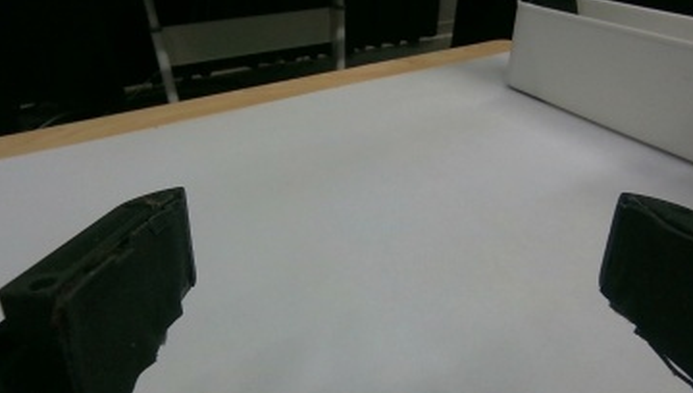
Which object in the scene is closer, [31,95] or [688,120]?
[688,120]

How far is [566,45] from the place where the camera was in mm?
402

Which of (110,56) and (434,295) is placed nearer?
(434,295)

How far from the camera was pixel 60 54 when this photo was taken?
1.520 meters

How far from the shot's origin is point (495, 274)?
24.9 cm

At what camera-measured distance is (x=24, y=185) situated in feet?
1.044

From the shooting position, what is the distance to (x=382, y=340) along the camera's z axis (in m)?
0.212

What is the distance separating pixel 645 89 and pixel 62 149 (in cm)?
51.0

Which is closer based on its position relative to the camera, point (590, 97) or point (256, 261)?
point (256, 261)

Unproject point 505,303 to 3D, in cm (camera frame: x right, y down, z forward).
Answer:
(8.9, 6.0, 23.1)

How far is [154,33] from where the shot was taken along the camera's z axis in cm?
149.3

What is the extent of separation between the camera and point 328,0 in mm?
1833

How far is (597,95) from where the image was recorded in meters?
0.394

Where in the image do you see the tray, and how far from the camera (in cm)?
(643, 95), 35.9 cm

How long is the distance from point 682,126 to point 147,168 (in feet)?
1.463

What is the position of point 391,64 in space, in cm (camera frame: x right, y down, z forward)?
(6.6, -19.2, 60.2)

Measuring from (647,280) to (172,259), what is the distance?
0.298ft

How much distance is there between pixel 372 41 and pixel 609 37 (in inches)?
88.81
